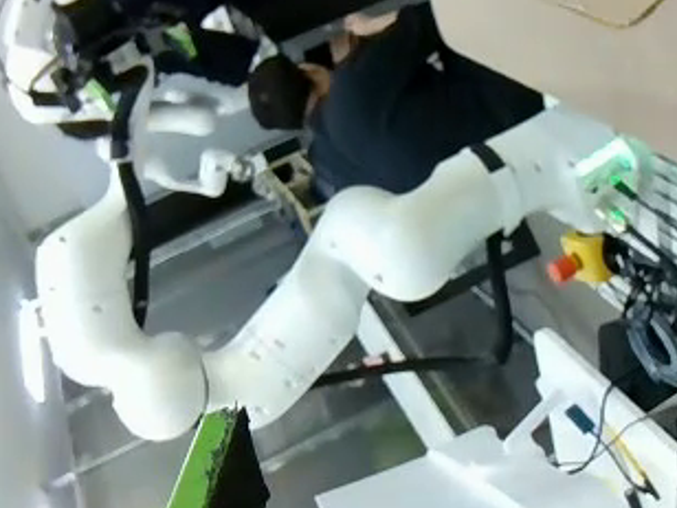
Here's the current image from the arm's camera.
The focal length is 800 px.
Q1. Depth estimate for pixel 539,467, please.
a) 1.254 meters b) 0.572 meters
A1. a)

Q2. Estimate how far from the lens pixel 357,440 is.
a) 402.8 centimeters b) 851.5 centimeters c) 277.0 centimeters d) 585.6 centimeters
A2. a)

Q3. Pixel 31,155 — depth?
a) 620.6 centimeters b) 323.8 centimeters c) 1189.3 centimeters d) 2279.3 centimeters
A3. a)

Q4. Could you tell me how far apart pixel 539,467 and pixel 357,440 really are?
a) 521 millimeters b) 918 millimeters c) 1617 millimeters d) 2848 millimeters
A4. d)

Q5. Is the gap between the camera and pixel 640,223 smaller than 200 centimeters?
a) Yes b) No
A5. a)

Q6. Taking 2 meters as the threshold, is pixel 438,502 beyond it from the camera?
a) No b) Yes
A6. a)

